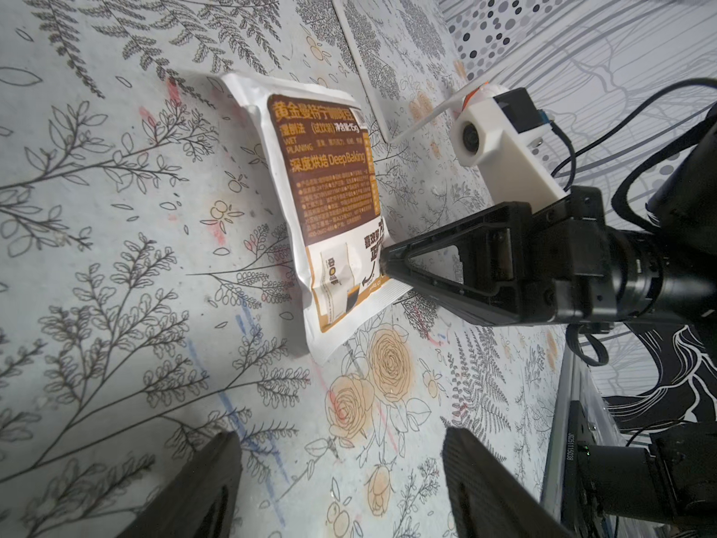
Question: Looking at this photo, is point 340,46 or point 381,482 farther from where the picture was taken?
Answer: point 340,46

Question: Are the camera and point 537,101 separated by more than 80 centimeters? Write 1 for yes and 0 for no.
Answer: 0

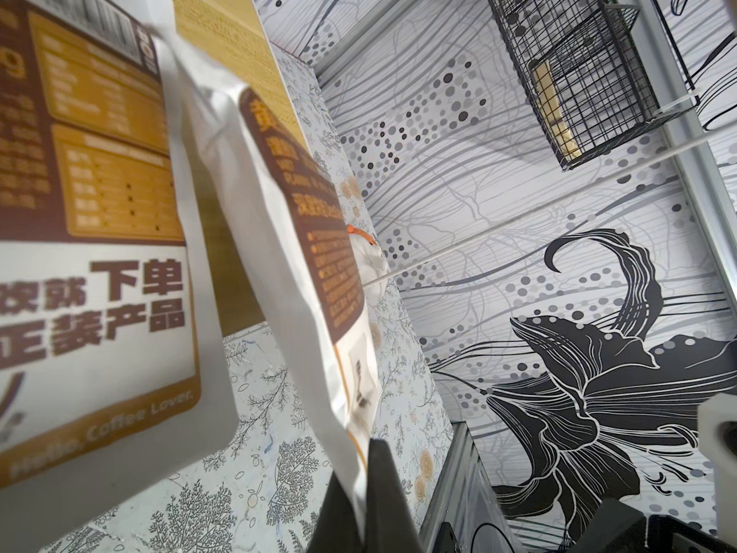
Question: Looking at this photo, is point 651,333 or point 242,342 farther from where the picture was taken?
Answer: point 651,333

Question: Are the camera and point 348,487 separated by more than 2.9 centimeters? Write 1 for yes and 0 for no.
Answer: 1

